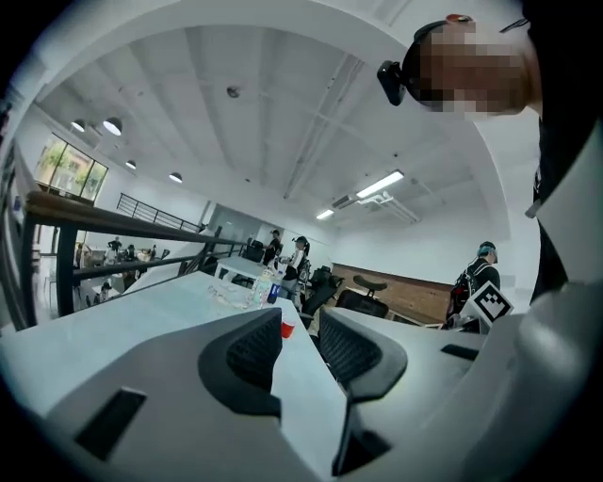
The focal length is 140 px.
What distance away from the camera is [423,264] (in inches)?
105.80

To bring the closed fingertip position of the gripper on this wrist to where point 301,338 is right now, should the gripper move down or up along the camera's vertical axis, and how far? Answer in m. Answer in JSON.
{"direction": "down", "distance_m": 0.446}

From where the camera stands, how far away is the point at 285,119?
254.8 centimetres

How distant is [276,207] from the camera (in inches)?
238.98

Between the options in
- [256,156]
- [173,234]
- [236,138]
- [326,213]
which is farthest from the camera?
[326,213]

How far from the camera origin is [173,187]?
181.38 inches

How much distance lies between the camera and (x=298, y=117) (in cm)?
242.4

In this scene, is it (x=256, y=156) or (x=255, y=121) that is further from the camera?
(x=256, y=156)

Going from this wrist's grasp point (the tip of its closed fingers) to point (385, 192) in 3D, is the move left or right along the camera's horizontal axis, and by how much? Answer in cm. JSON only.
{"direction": "right", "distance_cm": 178.5}

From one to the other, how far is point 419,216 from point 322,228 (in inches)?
161.88

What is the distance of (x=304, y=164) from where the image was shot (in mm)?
3595

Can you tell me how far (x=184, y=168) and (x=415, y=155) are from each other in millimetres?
7804

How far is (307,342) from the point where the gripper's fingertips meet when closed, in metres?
0.67

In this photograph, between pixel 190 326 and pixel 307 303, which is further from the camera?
pixel 307 303

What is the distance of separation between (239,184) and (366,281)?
599.0cm

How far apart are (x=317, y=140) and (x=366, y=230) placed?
3719 mm

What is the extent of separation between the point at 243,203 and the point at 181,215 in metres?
2.65

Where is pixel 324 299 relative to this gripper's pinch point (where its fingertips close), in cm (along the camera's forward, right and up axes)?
(147.7, 27.1, -66.5)

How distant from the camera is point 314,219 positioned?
21.372 ft

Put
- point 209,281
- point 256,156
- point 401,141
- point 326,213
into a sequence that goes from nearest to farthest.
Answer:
point 209,281, point 401,141, point 256,156, point 326,213

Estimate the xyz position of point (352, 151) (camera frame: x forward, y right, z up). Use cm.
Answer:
(278.4, 116.0, 196.6)

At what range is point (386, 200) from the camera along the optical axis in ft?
9.03

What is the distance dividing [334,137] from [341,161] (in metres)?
0.71

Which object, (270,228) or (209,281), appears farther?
(270,228)

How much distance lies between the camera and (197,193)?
4952mm

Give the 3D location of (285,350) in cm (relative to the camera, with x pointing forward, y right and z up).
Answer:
(49.4, -6.5, -45.9)

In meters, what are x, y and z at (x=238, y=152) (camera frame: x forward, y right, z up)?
(4.070, -2.048, 2.882)
